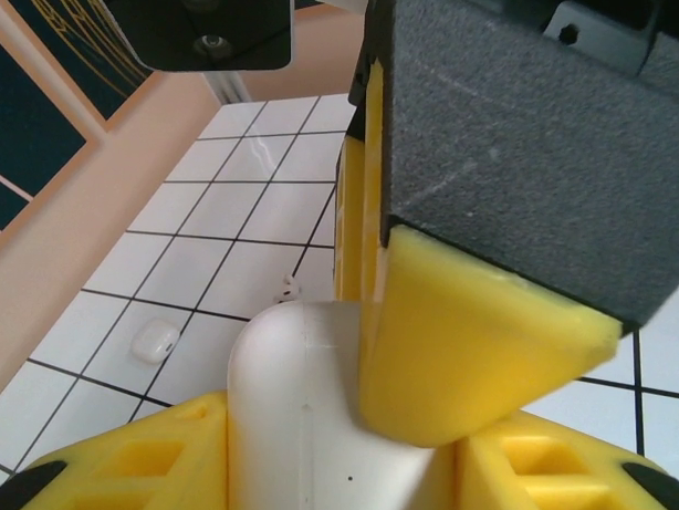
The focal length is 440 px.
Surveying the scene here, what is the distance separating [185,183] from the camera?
2.098ft

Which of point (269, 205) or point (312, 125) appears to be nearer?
point (269, 205)

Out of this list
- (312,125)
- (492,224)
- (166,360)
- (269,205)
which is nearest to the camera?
(492,224)

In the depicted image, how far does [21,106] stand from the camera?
0.495 meters

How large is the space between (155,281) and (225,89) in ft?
1.361

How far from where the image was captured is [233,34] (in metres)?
0.112

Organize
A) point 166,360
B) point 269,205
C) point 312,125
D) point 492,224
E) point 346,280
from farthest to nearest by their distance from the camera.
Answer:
point 312,125 > point 269,205 > point 166,360 > point 346,280 > point 492,224

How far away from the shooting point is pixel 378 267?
6.1 centimetres

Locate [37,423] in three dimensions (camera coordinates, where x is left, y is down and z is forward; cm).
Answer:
(31.0, 17.2, 43.7)

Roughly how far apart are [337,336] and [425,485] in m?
0.028

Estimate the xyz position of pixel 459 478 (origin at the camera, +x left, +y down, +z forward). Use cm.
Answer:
(-1.9, 3.6, 7.1)

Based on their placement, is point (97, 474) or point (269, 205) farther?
point (269, 205)

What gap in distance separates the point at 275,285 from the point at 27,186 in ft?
1.067

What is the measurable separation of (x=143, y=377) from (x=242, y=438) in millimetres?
411

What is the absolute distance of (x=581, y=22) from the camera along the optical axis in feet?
0.211

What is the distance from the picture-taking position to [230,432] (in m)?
0.077

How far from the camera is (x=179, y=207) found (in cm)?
60.3

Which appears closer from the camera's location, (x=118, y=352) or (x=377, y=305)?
(x=377, y=305)

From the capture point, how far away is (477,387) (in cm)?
6.2

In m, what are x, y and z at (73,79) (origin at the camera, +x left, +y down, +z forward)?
(0.339, -0.224, 0.547)

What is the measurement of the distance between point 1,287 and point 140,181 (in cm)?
23.4

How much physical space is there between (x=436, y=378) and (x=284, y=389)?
0.026 metres

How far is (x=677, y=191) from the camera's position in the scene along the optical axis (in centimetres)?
5.6
